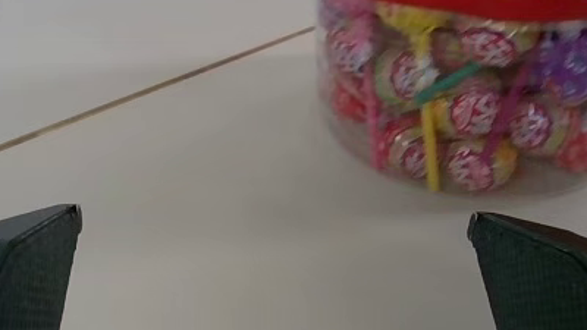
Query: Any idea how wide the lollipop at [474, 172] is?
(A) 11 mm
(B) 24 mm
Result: B
